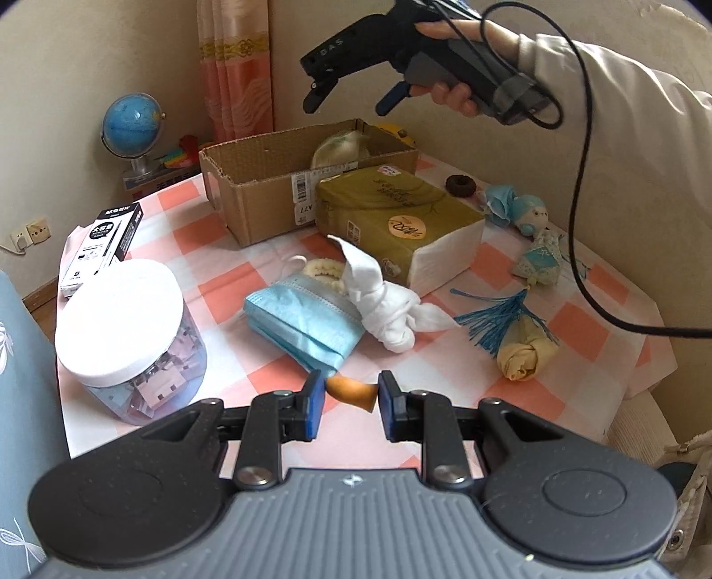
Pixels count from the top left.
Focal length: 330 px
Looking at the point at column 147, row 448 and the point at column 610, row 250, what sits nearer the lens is the point at column 147, row 448.
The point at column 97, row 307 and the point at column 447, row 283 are 28.2 cm apart.
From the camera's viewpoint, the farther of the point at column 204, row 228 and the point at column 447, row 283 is the point at column 204, row 228.
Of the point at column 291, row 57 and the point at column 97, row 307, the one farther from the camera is the point at column 291, row 57.
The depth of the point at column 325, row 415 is 20.4 cm.
